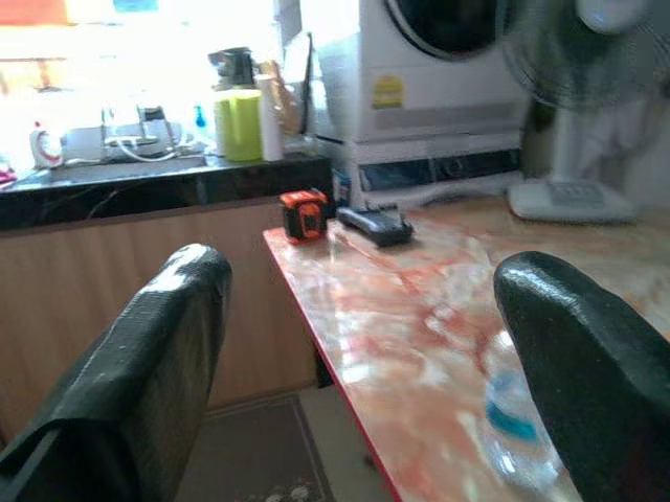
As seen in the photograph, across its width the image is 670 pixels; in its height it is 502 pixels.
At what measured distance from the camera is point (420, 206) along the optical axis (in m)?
1.23

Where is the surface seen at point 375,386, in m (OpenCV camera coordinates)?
(0.033, 0.134, 0.413)

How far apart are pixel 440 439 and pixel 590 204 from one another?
71.5 centimetres

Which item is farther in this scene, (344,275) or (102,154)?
(102,154)

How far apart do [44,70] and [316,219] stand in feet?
4.00

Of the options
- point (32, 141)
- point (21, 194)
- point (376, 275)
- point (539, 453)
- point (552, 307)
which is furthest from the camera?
point (32, 141)

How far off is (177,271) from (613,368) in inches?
3.08

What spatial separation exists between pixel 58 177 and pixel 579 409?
1618mm

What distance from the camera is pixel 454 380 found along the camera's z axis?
0.41 m

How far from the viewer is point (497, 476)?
30.8 centimetres

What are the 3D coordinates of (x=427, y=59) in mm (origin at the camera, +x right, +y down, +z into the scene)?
(230, -503, 1137)

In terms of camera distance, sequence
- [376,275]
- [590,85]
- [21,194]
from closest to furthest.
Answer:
1. [376,275]
2. [590,85]
3. [21,194]

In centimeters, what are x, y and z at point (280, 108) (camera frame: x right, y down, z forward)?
(-17.6, -40.3, 123.1)

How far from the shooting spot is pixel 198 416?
3.12 inches

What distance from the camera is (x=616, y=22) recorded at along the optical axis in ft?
2.75

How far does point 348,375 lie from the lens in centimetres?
43.2

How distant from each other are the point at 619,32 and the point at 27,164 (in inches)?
69.11

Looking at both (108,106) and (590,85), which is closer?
(590,85)

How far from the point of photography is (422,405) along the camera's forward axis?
38.4 cm

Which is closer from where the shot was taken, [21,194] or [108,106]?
[21,194]

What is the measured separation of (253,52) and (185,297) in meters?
1.54

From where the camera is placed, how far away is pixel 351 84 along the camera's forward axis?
3.787ft

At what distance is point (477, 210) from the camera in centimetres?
99.7
